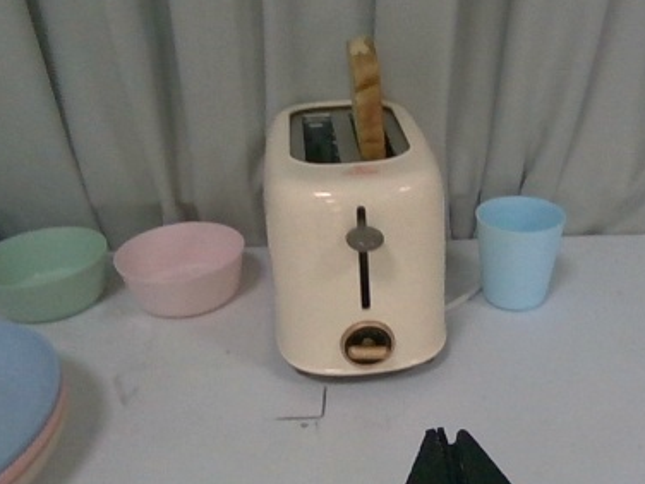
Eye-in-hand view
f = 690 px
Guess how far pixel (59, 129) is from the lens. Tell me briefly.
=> Roughly 0.691m.
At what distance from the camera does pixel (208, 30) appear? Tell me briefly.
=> It's 0.621m away.
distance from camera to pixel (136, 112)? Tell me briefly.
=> 0.666m from the camera.
